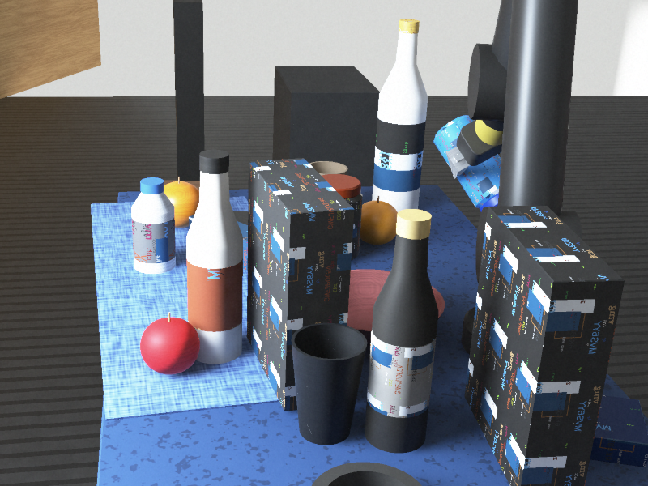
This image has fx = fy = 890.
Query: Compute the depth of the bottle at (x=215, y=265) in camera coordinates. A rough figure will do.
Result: 93 centimeters
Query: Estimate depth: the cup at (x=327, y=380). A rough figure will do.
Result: 81 centimeters
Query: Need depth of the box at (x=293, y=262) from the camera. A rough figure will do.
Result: 83 centimeters
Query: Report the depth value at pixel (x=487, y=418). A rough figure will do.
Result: 86 centimeters
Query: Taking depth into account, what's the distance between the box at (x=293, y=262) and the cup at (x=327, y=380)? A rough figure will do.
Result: 11 centimeters
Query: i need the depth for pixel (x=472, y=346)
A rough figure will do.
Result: 91 centimeters
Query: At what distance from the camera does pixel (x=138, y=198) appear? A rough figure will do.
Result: 116 centimeters
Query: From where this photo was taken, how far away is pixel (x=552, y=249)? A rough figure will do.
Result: 76 centimeters
